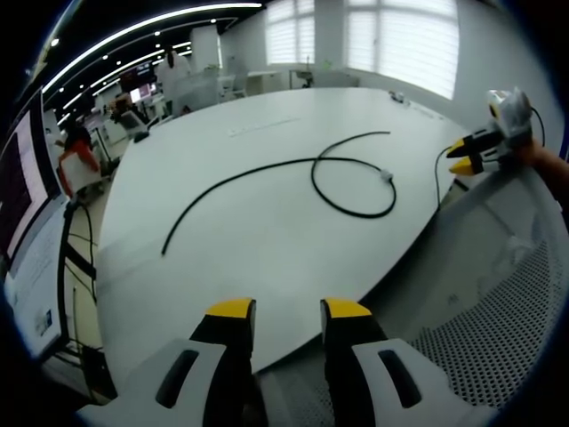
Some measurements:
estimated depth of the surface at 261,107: 81 cm
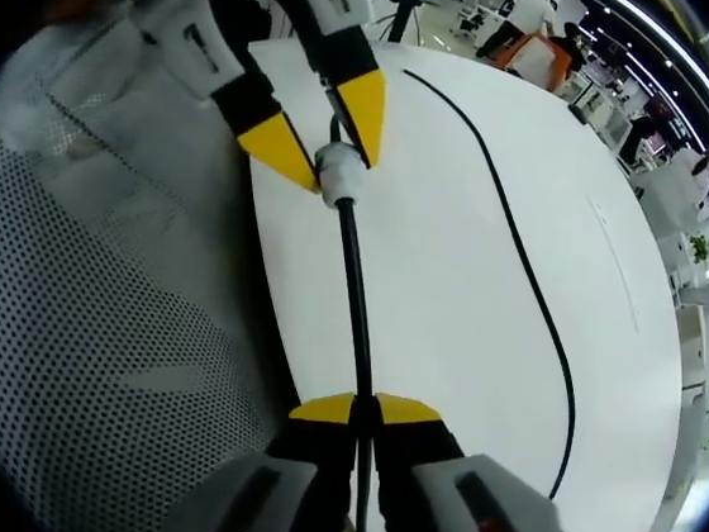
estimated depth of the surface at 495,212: 27 cm
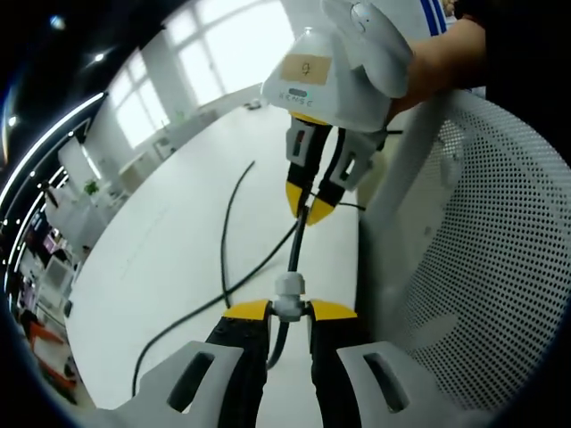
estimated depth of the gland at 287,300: 11 cm
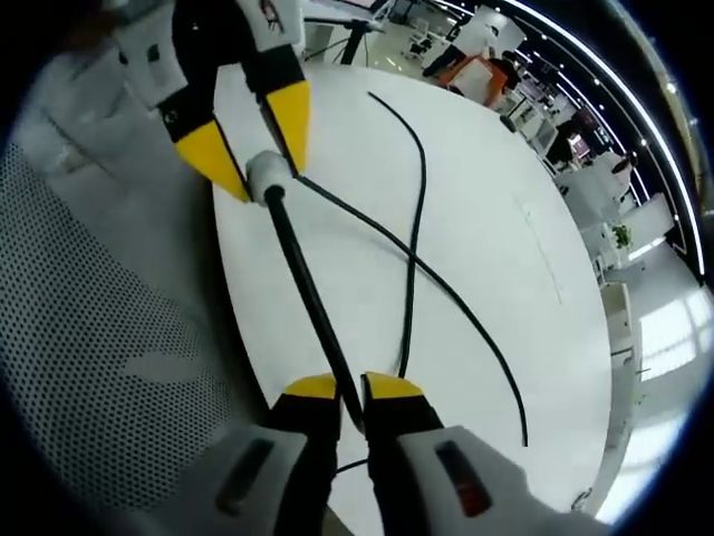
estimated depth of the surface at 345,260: 23 cm
